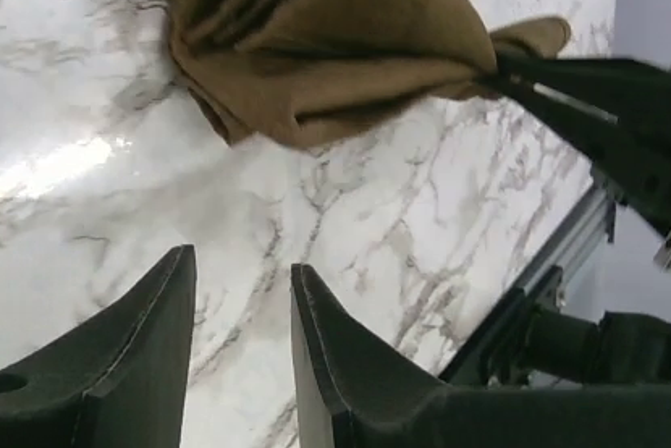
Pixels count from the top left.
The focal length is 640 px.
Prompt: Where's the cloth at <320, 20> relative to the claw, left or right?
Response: Right.

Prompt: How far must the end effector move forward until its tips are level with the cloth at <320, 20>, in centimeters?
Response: 12.4 centimeters.

